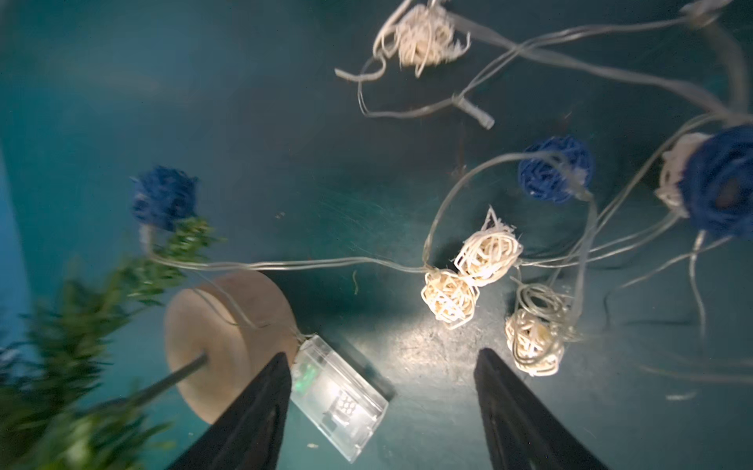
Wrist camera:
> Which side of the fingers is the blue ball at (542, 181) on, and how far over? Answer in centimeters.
Right: 8.3 cm.
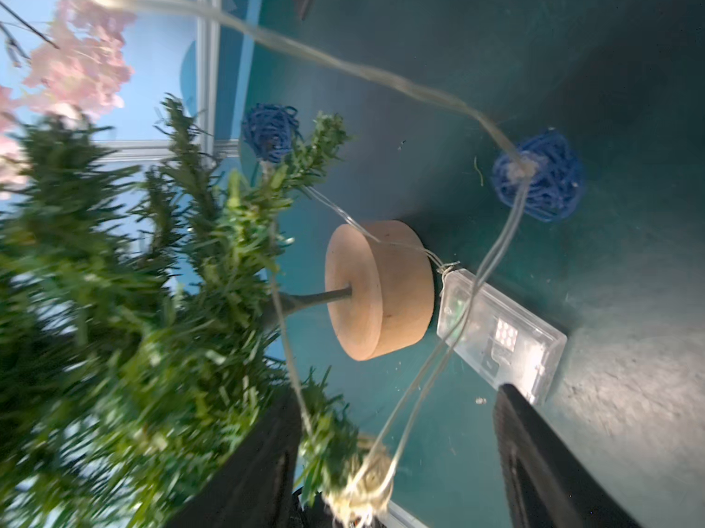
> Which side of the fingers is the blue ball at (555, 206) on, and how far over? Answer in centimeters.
Right: 7.9 cm.
